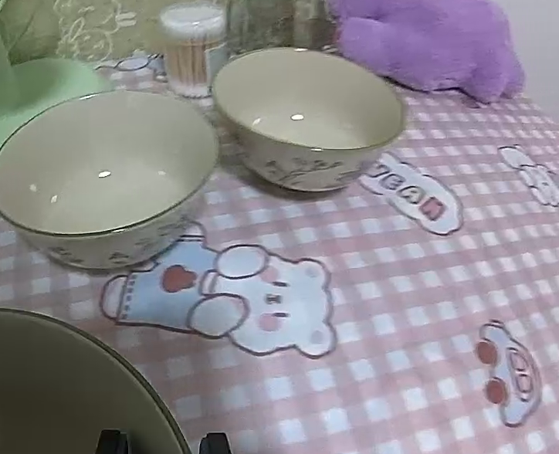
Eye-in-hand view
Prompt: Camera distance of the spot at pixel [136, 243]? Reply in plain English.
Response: Measured from the camera, the spot at pixel [136, 243] is 22.5 cm away.

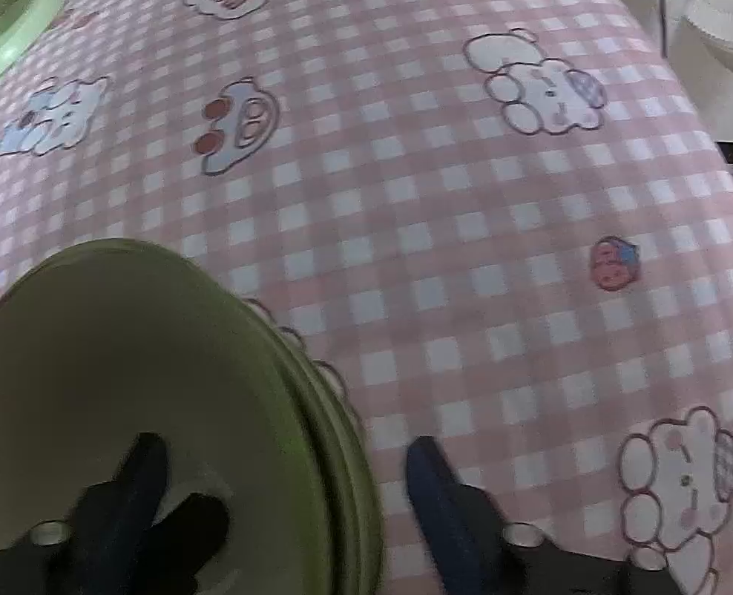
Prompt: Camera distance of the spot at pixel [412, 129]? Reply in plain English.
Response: Measured from the camera, the spot at pixel [412, 129] is 20.5 cm away.

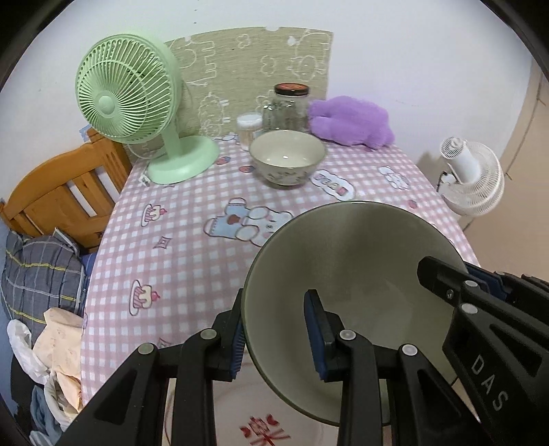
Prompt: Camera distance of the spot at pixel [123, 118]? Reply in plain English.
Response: Measured from the camera, the spot at pixel [123, 118] is 21.6 cm away.

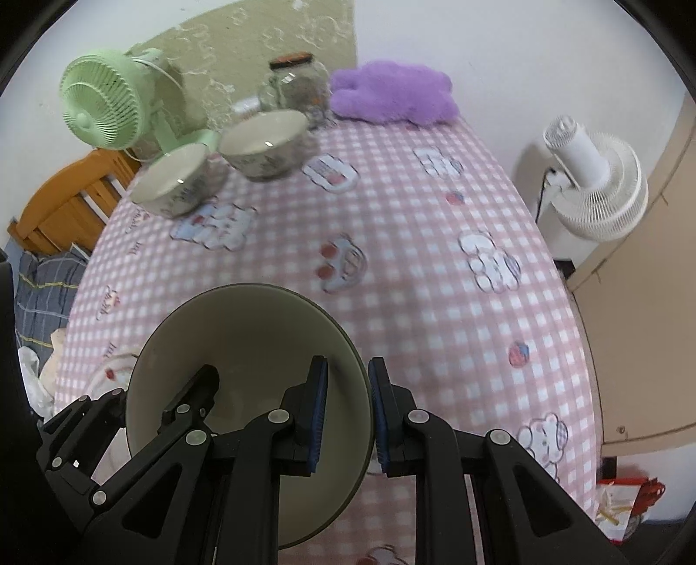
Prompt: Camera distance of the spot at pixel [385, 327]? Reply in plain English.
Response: Measured from the camera, the spot at pixel [385, 327] is 23.0 cm away.

